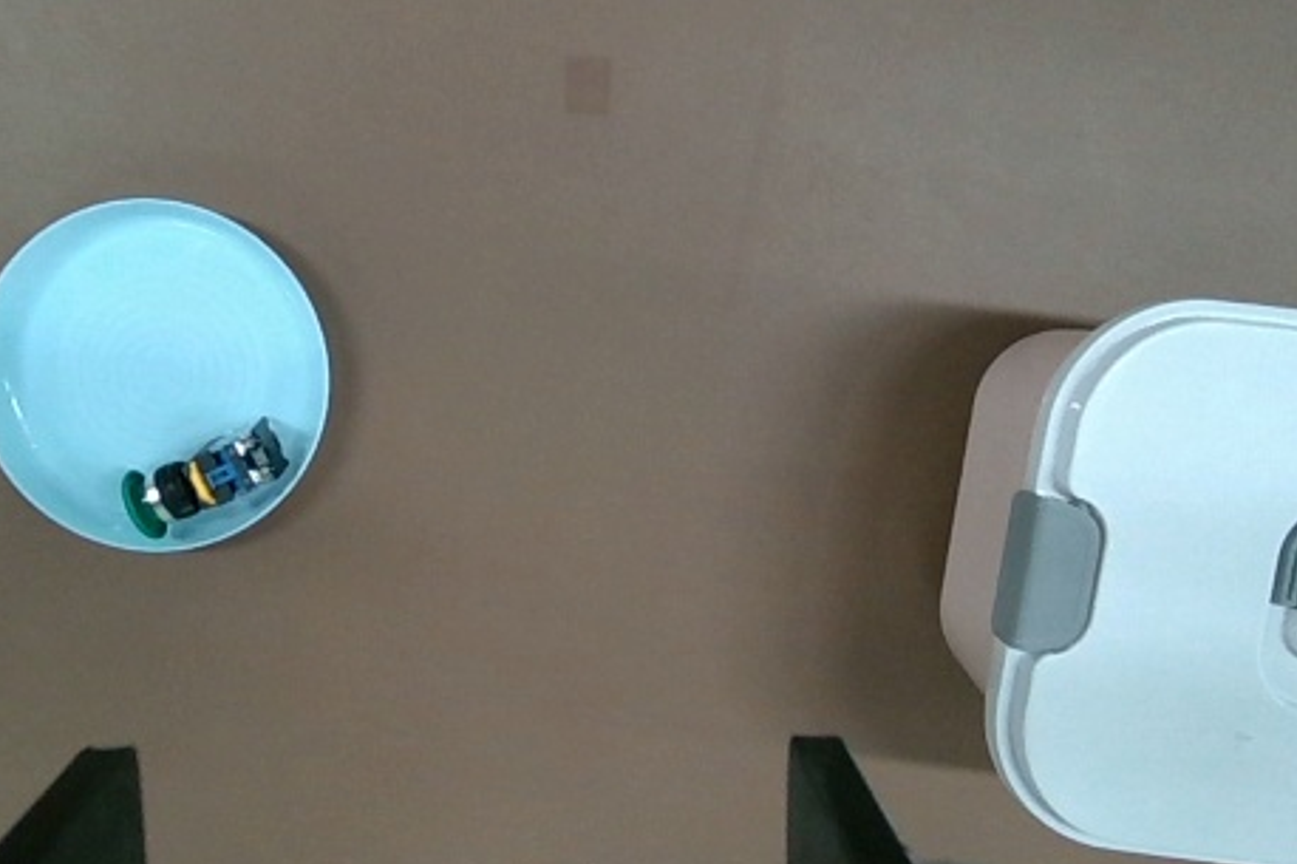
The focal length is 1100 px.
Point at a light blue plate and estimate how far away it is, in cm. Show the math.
Pixel: (145, 324)
Edge pixels: (150, 199), (150, 550)
Size in pixels = 550 − 199 = 351 px
Physical size ≈ 18.3 cm
Depth = focal length × physical size / size in pixels = 1100 × 18.3 / 351 = 57.4 cm
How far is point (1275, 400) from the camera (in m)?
0.446
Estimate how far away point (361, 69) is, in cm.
57.0
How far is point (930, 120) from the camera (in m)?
0.578
